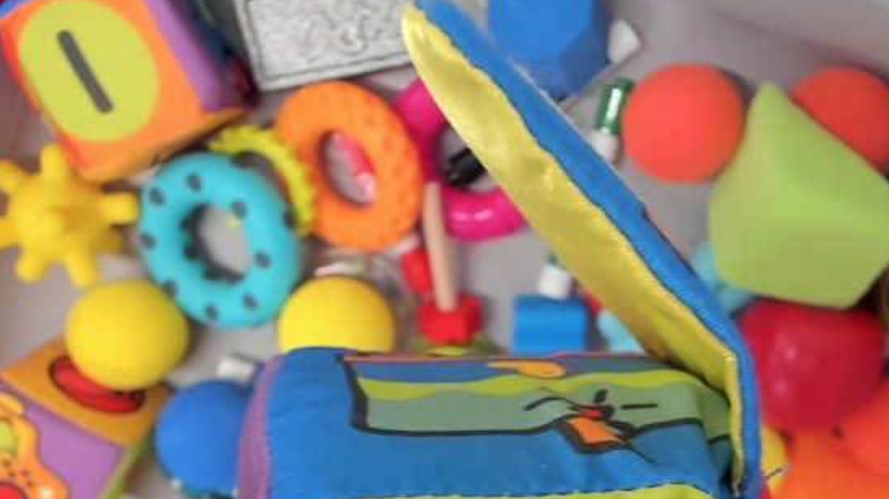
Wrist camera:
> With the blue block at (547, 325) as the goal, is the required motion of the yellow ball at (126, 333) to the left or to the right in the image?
right
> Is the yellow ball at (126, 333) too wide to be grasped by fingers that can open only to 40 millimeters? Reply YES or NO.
YES
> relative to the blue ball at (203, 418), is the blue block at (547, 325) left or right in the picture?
right
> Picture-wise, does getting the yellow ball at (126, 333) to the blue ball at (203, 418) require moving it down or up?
down
